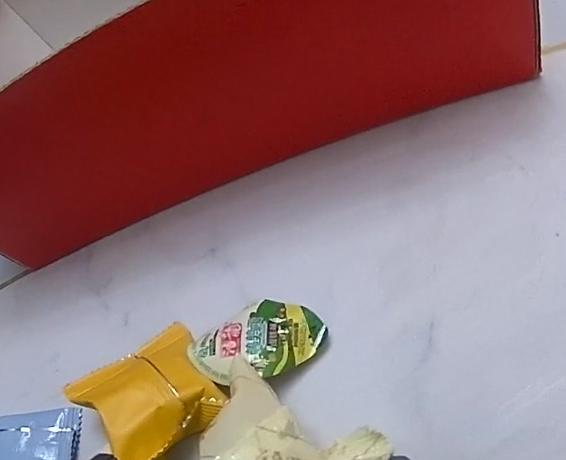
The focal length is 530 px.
Could you check which is nearer to the camera, point x=263, y=227 or point x=467, y=449? Format: JSON Answer: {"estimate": "point x=467, y=449"}
which one closer to camera, point x=176, y=159 or point x=116, y=88? Format: JSON Answer: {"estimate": "point x=116, y=88"}
Could you estimate how far point x=502, y=178 is from the camera, in m? Format: JSON Answer: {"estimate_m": 0.201}
Estimate the camera's range to point x=382, y=320. Measure in m. Format: JSON Answer: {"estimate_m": 0.191}
Report the point-to-point distance between point x=467, y=449 and point x=74, y=88. Measure in m. Format: JSON Answer: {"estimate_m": 0.184}
How far apart, point to point, are point x=382, y=320 and point x=176, y=159, in m? Format: JSON Answer: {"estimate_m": 0.110}
So how far away from us is point x=74, y=88 in this picture, in m? Format: JSON Answer: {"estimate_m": 0.178}
